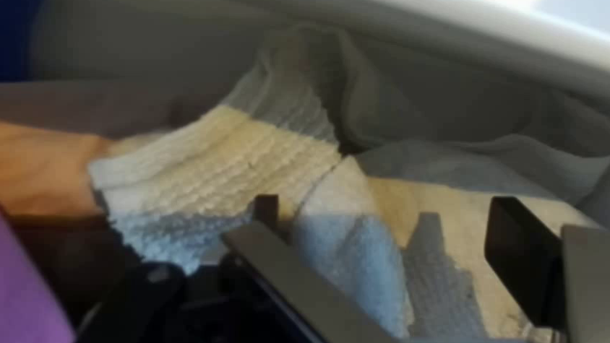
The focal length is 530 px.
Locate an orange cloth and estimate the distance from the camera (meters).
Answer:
[34,167], 0.181 meters

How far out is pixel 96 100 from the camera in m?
0.20

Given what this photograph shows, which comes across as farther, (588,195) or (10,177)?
(588,195)

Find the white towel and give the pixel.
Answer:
(251, 157)

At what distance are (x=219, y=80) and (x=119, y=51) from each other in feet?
0.14

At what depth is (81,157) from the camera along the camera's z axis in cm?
18.6

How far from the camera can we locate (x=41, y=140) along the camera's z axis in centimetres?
18.4

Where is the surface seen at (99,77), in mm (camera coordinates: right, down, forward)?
(-85, -39, 214)

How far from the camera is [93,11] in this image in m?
0.20

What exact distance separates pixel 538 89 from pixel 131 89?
185mm

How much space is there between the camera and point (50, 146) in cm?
18.4

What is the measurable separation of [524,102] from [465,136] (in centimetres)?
3.3

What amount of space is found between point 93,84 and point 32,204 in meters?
0.05

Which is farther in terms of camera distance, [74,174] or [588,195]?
[588,195]

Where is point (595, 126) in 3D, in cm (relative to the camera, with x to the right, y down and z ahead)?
(13.0, -2.0, 24.0)

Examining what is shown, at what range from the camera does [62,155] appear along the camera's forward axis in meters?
0.18

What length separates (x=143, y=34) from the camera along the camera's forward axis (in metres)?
0.21

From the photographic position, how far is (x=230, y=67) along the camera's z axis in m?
0.22
